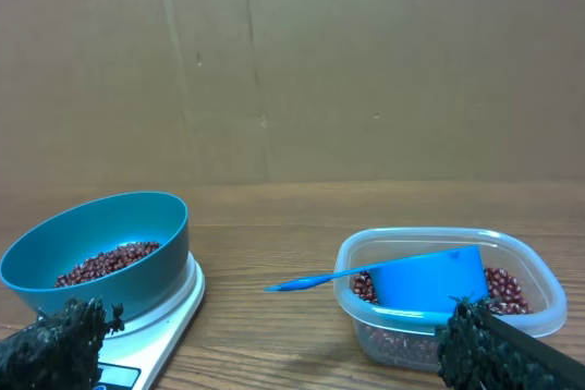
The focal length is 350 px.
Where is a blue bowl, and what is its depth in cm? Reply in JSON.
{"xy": [130, 217], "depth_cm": 41.3}
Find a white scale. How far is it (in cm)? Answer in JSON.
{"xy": [136, 351], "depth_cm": 30.1}
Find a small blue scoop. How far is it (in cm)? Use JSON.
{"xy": [417, 281], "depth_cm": 24.5}
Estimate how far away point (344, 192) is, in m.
0.586
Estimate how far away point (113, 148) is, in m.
0.704
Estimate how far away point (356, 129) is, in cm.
58.4
